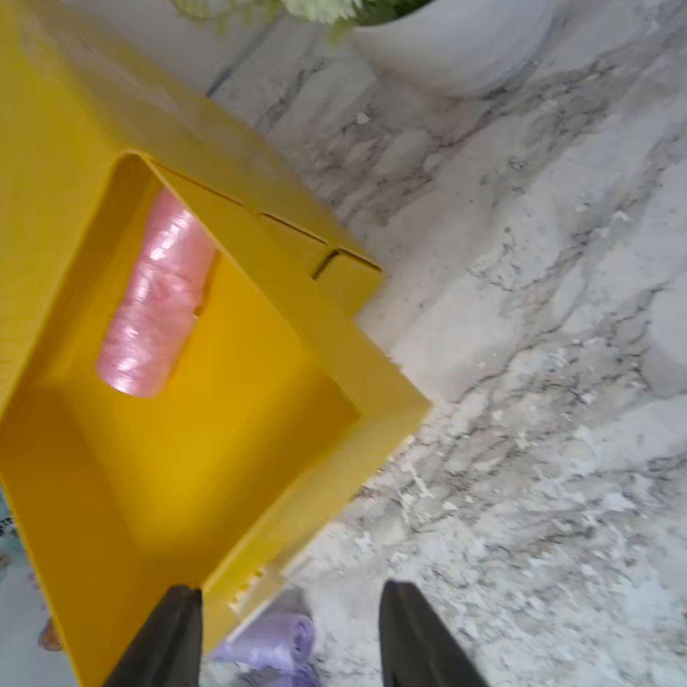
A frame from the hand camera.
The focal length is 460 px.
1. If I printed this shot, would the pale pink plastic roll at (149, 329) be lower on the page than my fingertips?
No.
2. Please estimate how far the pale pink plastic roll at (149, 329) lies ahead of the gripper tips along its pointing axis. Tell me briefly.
14.1 centimetres or so.
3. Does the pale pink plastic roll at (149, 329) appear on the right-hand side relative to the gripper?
No.
